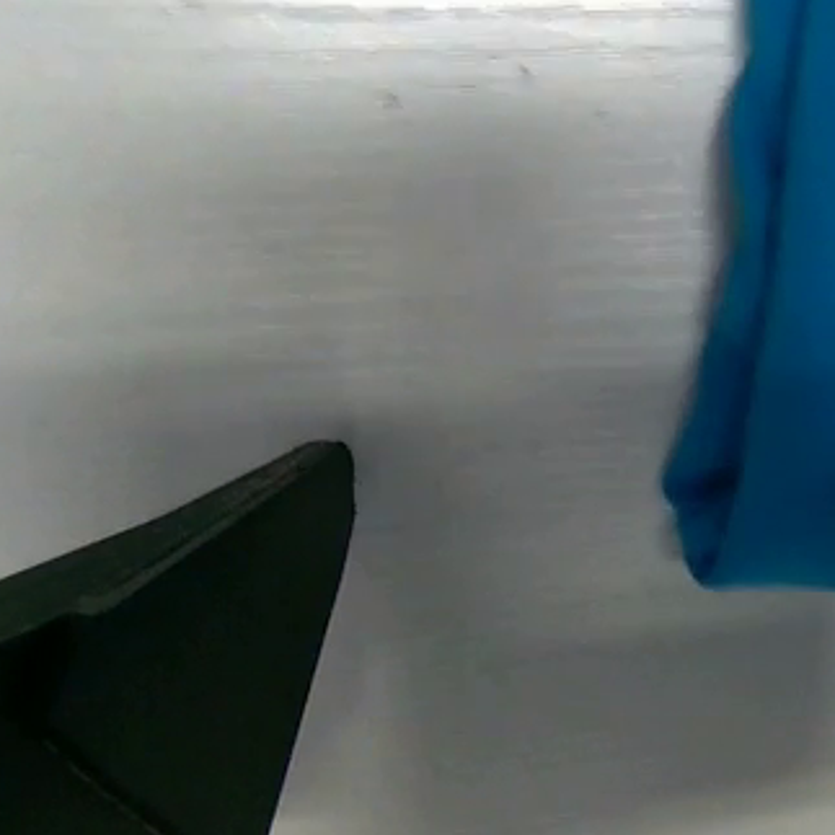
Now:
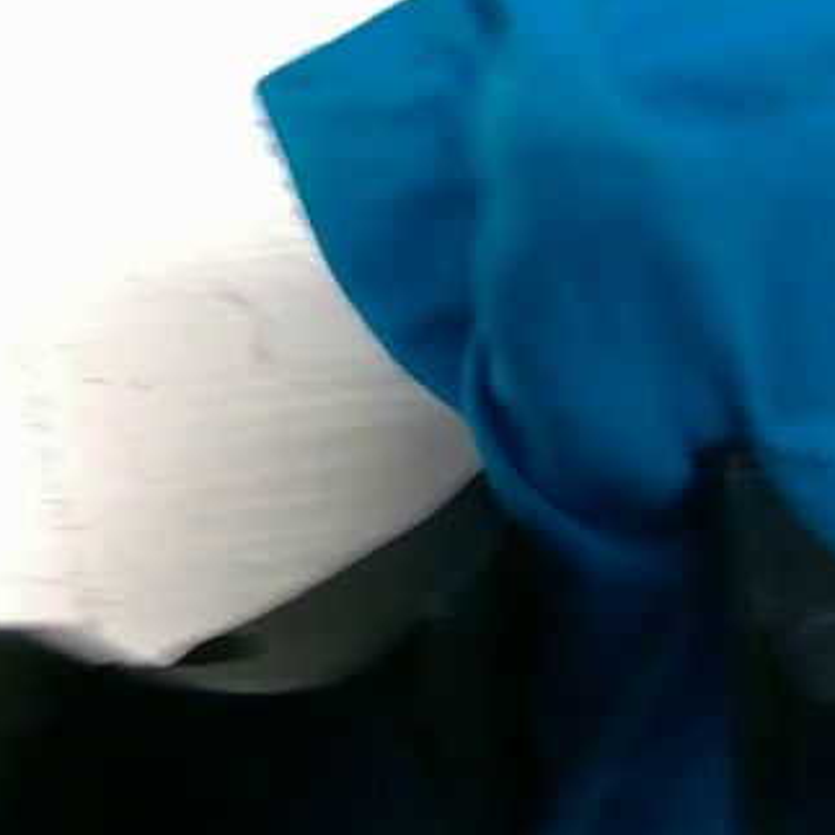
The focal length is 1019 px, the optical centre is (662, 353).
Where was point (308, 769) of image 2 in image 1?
on the gripper
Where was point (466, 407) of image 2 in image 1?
moved
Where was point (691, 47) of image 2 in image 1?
out of view
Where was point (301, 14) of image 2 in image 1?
out of view
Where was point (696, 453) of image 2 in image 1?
moved
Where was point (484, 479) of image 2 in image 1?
on the gripper
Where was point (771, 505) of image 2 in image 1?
on the gripper
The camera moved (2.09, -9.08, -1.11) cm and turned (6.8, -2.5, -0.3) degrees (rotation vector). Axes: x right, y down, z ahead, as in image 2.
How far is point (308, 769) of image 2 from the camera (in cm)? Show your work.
In image 1: it moves with the camera, so can't triangulate
Depth ≈ 5.2 cm
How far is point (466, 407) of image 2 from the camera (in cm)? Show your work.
In image 1: it moved, so can't triangulate
Depth ≈ 12.9 cm
